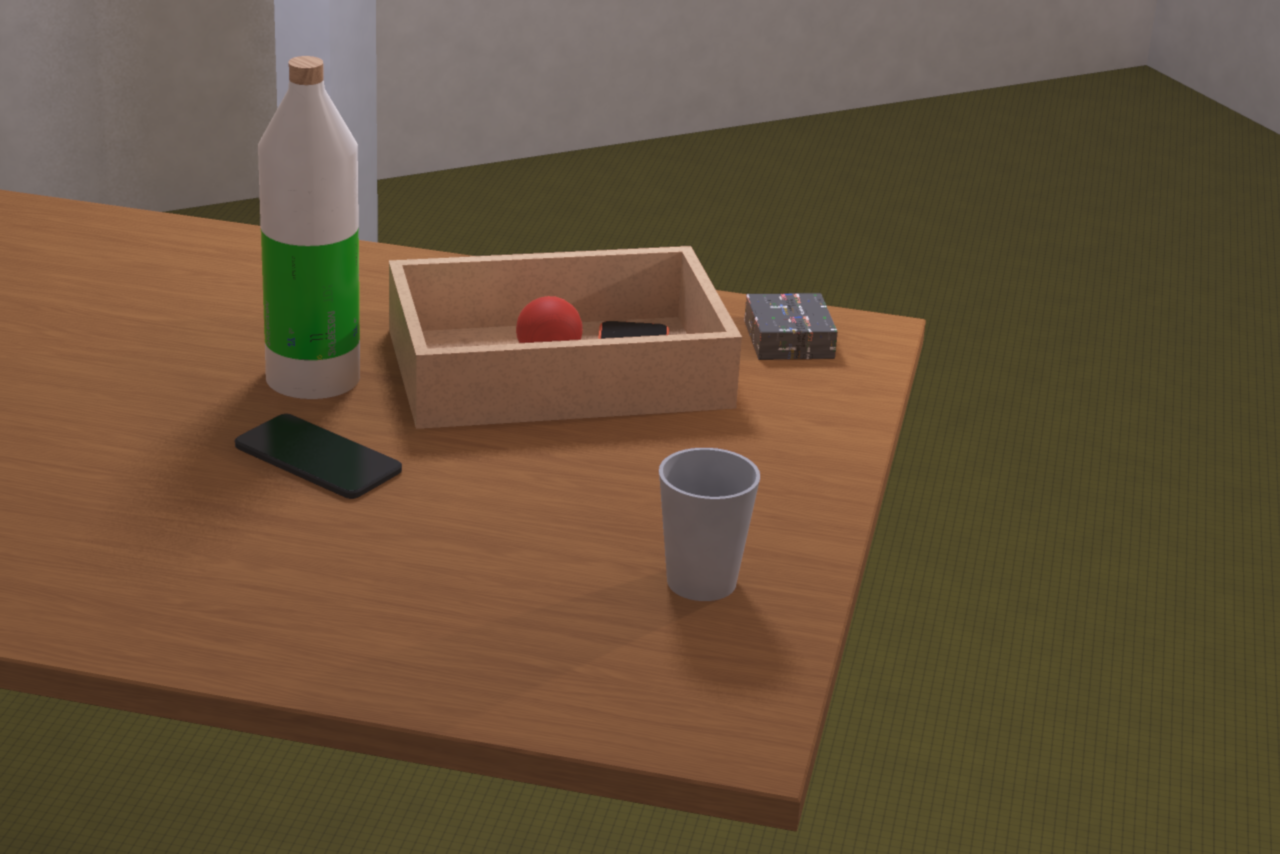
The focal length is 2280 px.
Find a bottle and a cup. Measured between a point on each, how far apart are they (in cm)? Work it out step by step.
Bottle: pixel (309, 241), depth ≈ 203.0 cm
Cup: pixel (706, 519), depth ≈ 179.4 cm
Difference in the image plane ≈ 42.0 cm
Depth difference = 203.0 - 179.4 = 23.6 cm
Straight-line distance = √(difference in the image plane² + depth difference²) = √(42.0² + 23.6²) = 48.2 cm
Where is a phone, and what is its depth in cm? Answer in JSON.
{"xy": [318, 455], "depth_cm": 200.0}
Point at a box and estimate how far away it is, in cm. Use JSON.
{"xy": [790, 326], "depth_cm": 221.8}
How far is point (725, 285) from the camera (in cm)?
435.4
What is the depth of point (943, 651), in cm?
330.8
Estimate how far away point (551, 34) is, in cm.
475.3
